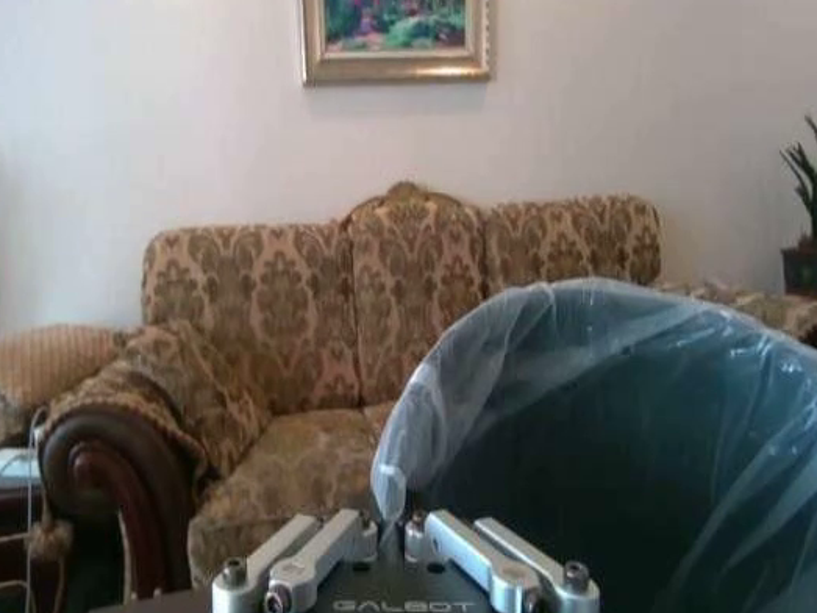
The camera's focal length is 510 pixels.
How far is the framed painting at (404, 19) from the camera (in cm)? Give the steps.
Actual span ≈ 78.8 cm
Edges: (302, 19), (489, 19)
Apparent span = 489 - 302 = 187 px
Distance = focal length * actual span / apparent span = 510 * 78.8 / 187 = 214.9 cm
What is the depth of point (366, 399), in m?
1.850
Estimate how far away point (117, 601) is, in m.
1.296
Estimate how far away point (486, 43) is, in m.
2.156
